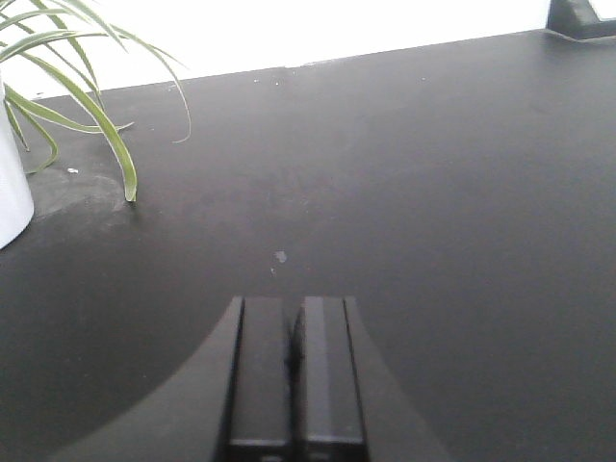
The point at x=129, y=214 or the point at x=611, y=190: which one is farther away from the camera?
The point at x=129, y=214 is further.
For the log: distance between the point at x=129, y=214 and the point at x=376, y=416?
The distance is about 40.7 centimeters.
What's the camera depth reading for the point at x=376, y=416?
About 7.6 centimeters.
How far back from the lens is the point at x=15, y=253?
Estimated at 44.3 centimeters.
